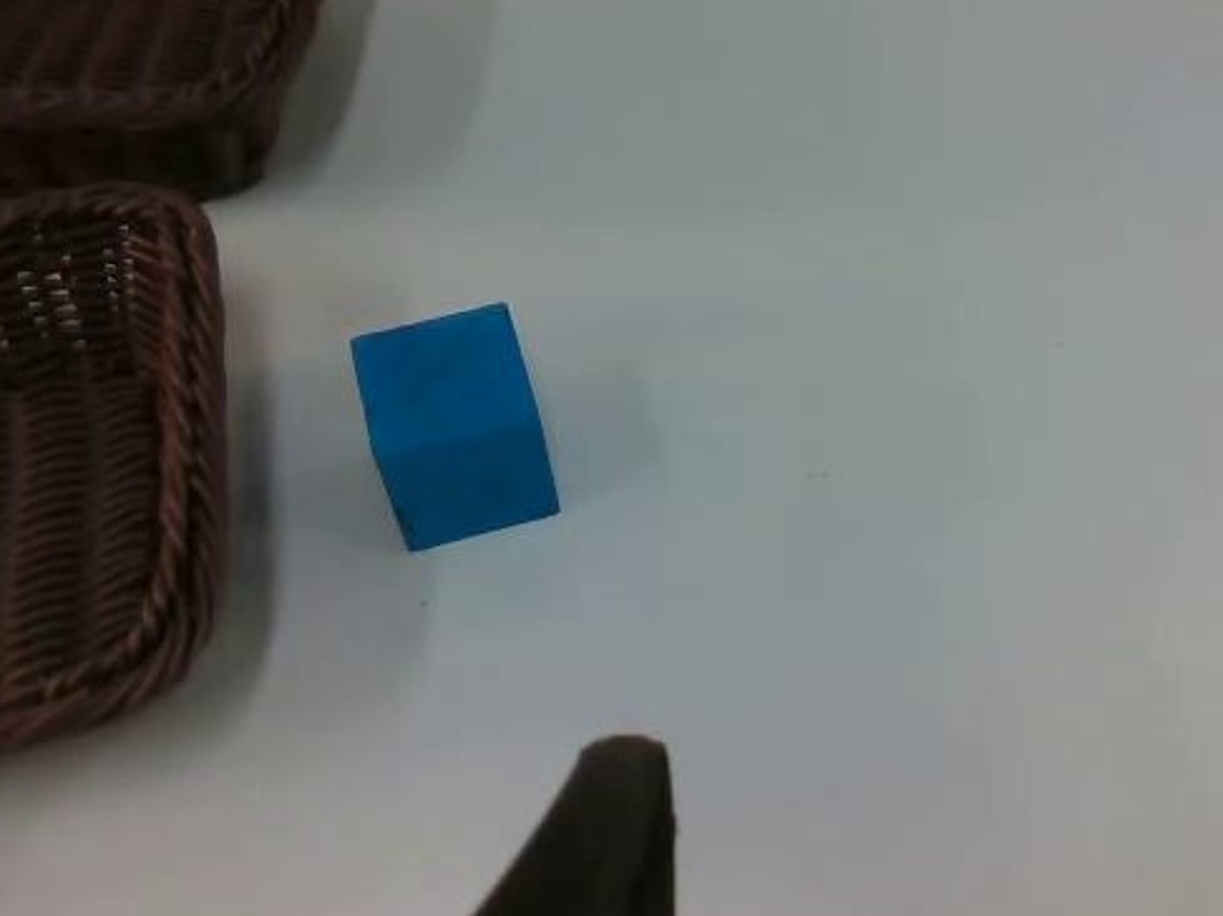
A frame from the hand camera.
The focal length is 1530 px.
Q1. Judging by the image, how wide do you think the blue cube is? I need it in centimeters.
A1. About 4.8 cm

